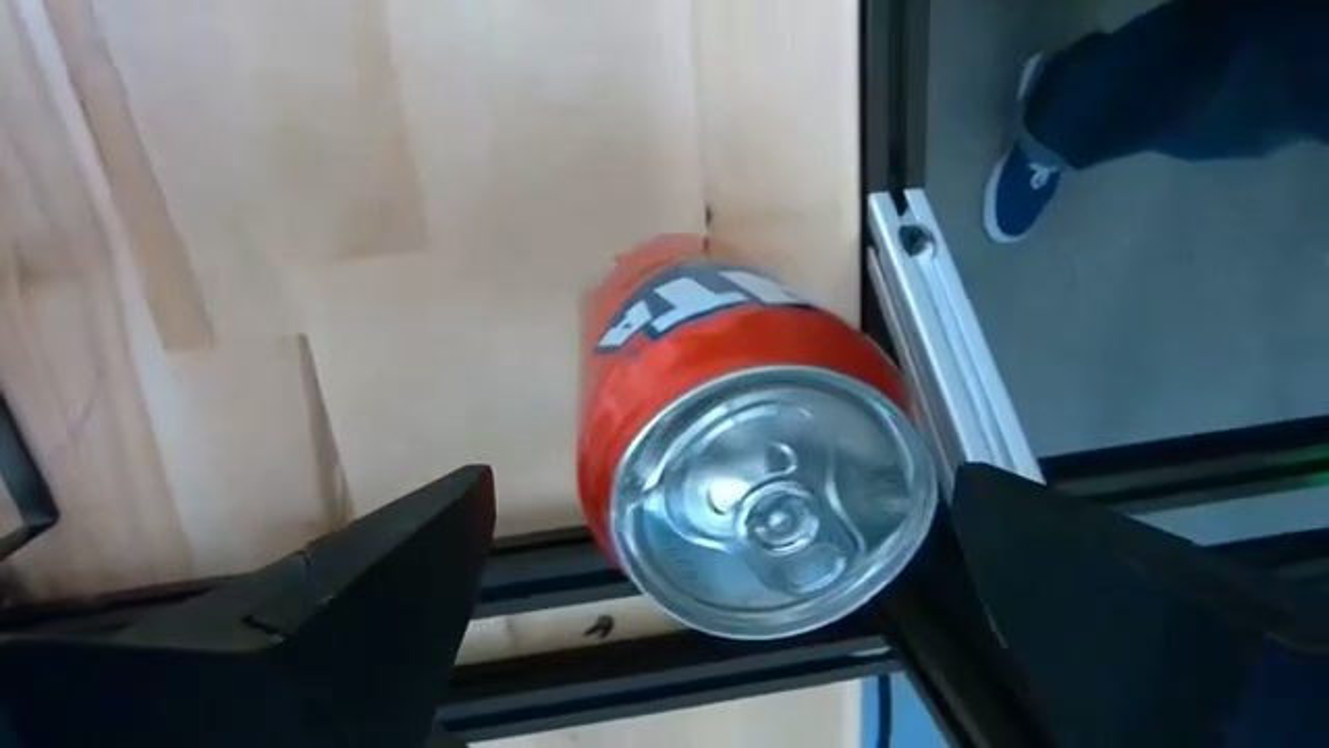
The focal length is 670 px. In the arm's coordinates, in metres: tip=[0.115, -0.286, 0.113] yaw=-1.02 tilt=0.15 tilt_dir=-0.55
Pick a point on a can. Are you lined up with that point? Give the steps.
Can: at (758, 474)
Going straight down, the gripper lands at: (725, 484)
Offset right in the picture: about 0.006 m
Offset up in the picture: about 0.002 m
Picture right, in the arm's axes = (cos(yaw), sin(yaw)) = (cos(-1.02), sin(-1.02)) = (0.523, -0.852)
Picture up, in the arm's axes = (-sin(yaw), cos(yaw)) = (0.852, 0.523)
Move = offset right * picture right + offset up * picture up = 0.006 * (0.523, -0.852) + 0.002 * (0.852, 0.523) = (0.005, -0.004) m
Target = tip + move = (0.115, -0.286) + (0.005, -0.004) = (0.120, -0.290) m
Length of the move = sqrt(0.005^2 + (-0.004)^2) = 0.006 m
Lined up (within 0.02 m)? 0.006 < 0.02, so yes
